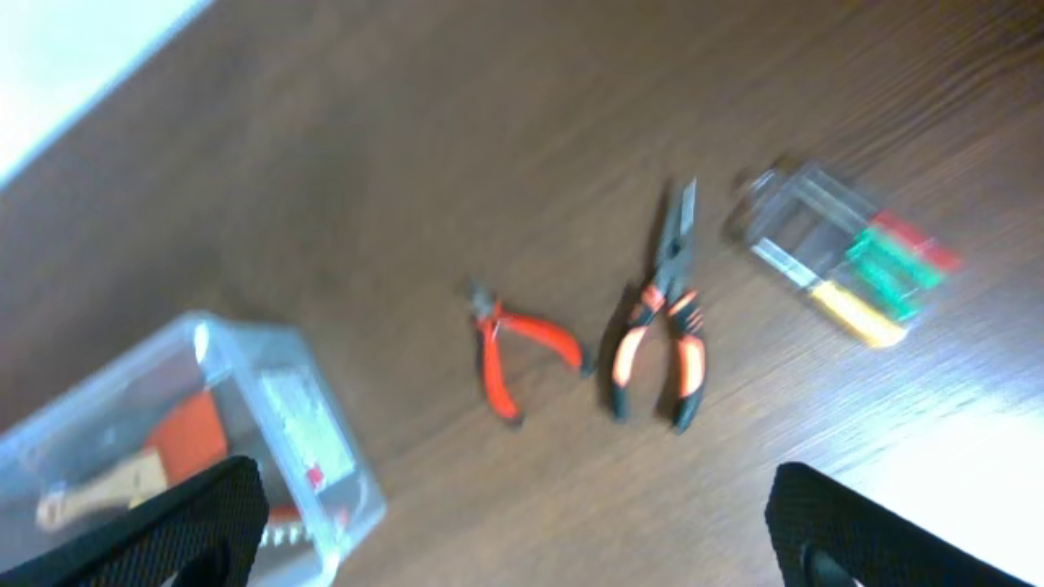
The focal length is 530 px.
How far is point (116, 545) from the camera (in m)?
0.06
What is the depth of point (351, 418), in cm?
40.9
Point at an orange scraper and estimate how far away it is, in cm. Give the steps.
Pixel: (186, 445)
Edges: (50, 531), (217, 419)
Span in the image = sqrt((217 - 50)^2 + (531 - 419)^2) = 201 px
Real span: about 17.1 cm
Distance from the camera = focal length * real span / span in the image = 530 * 17.1 / 201 = 45.1 cm
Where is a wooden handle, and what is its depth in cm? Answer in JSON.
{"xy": [132, 481], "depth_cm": 42.1}
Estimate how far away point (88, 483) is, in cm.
44.5
